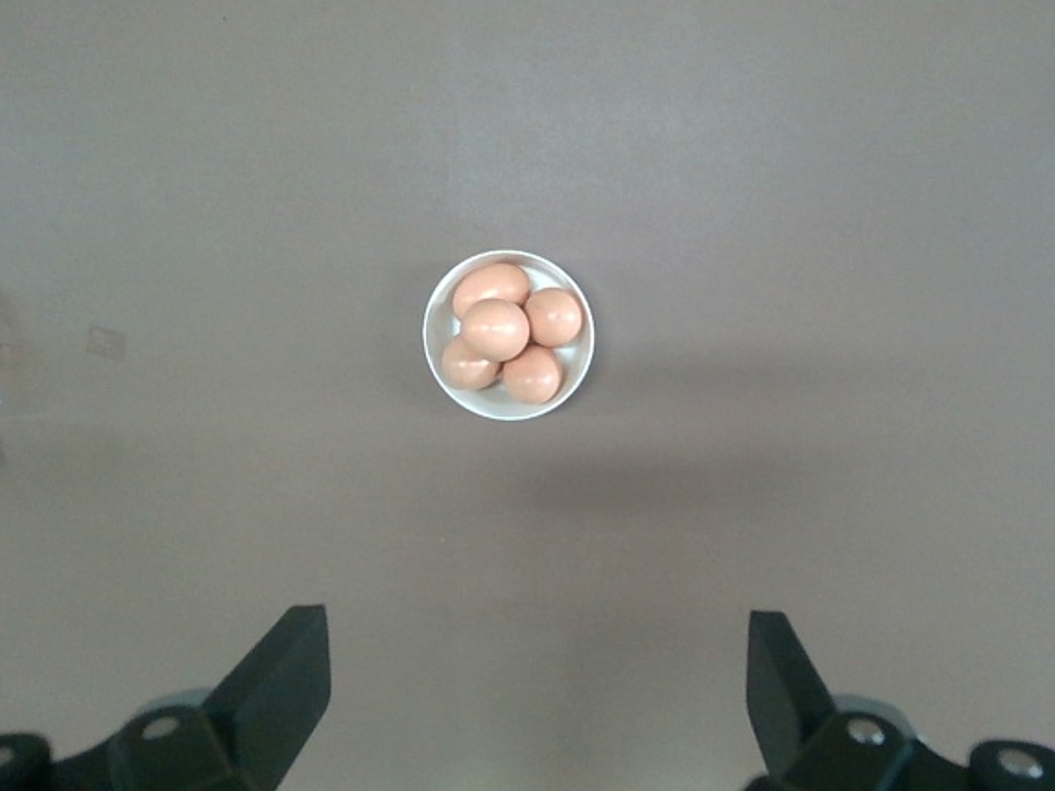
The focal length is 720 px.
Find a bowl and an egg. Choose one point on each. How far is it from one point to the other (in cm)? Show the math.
Bowl: pixel (491, 402), depth ≈ 51.0 cm
Egg: pixel (500, 281), depth ≈ 49.8 cm
Gap in the image plane ≈ 8.6 cm
Depth gap = 51.0 - 49.8 = 1.2 cm
Straight-line distance = √(gap in the image plane² + depth gap²) = √(8.6² + 1.2²) = 8.7 cm
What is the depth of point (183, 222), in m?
0.535
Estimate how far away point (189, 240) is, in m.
0.538
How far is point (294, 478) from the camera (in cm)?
56.7
